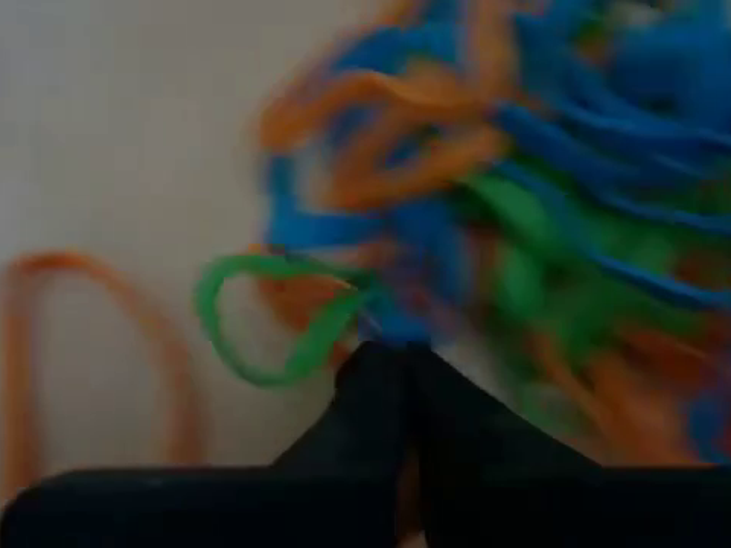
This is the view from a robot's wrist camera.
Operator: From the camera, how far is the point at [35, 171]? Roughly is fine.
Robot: 113 millimetres
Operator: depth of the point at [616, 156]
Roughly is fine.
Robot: 108 millimetres
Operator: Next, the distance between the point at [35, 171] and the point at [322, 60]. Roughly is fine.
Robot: 72 millimetres
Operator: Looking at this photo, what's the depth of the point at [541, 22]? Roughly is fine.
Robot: 113 millimetres
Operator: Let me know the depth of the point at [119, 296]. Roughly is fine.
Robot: 106 millimetres
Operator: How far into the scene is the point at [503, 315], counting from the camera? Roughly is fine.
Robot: 109 millimetres
